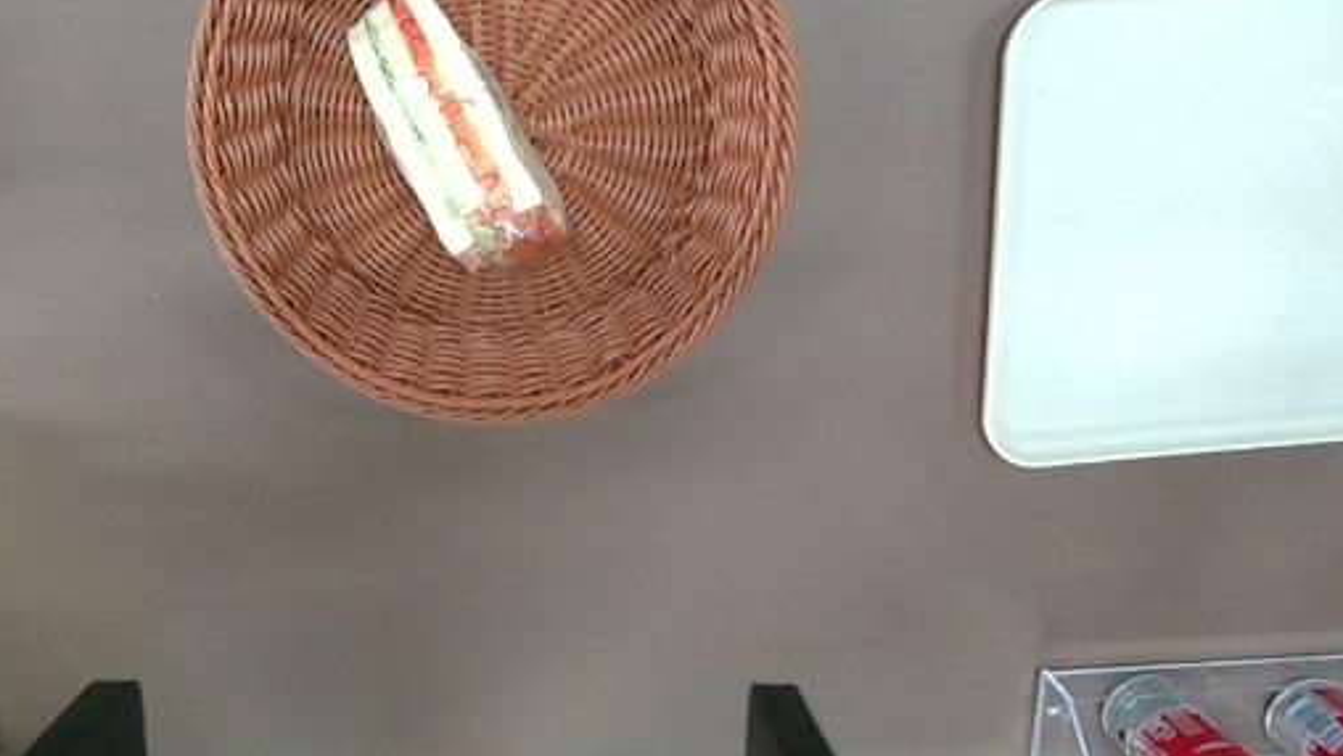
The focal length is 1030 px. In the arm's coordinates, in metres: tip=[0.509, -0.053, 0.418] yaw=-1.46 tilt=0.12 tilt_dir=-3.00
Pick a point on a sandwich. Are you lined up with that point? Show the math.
Sandwich: at (453, 122)
Spot straight below the gripper: (500, 254)
Offset right in the picture ≈ -0.017 m
Offset up in the picture ≈ 0.075 m
Picture right, in the arm's axes = (cos(yaw), sin(yaw)) = (cos(-1.46), sin(-1.46)) = (0.111, -0.994)
Picture up, in the arm's axes = (-sin(yaw), cos(yaw)) = (0.994, 0.111)
Move = offset right * picture right + offset up * picture up = -0.017 * (0.111, -0.994) + 0.075 * (0.994, 0.111) = (0.073, 0.025) m
Target = tip + move = (0.509, -0.053) + (0.073, 0.025) = (0.582, -0.028) m
Distance to move = sqrt(0.073^2 + 0.025^2) = 0.077 m
Lined up (within 0.02 m)? 0.077 >= 0.02, so no
